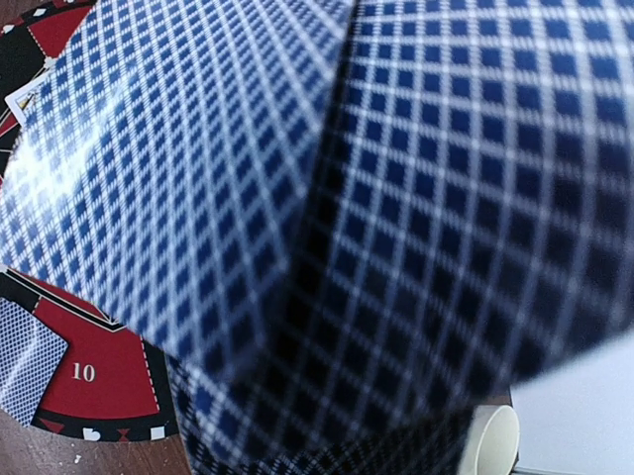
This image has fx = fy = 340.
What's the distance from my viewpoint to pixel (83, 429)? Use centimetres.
19.1
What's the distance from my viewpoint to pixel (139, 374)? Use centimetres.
23.1
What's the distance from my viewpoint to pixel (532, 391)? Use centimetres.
48.2
